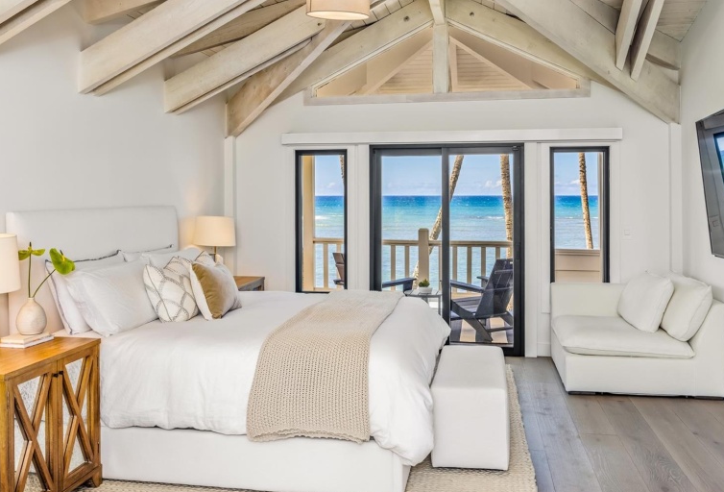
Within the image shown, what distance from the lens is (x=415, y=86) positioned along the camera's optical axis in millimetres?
6212

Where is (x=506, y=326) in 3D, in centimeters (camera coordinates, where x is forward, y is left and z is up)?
(612, -129, -72)

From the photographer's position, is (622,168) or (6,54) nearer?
(6,54)

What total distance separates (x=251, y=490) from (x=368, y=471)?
568mm

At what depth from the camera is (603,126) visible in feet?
19.4

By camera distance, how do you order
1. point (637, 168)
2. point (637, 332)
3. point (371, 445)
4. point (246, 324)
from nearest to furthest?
point (371, 445) < point (246, 324) < point (637, 332) < point (637, 168)

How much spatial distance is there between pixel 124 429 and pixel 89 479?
0.88 feet

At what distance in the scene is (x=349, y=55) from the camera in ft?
20.4

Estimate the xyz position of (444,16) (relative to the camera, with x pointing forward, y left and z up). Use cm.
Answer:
(595, -71, 198)

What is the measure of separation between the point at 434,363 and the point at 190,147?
2957mm

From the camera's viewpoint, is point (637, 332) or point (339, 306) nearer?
point (339, 306)

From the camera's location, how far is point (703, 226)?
5062mm

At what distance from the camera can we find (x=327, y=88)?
6389mm

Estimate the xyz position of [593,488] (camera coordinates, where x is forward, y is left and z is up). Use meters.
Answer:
(3.14, -1.06, -1.11)

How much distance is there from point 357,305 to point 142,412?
55.9 inches

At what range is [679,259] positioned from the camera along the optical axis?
573cm

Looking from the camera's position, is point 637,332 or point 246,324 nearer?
point 246,324

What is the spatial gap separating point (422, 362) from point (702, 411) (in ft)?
7.05

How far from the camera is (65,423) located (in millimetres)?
2957

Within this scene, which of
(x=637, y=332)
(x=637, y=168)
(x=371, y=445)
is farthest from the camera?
(x=637, y=168)

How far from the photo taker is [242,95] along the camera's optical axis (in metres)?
6.28

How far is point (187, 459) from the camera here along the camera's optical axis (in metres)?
3.16

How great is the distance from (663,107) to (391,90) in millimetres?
2288
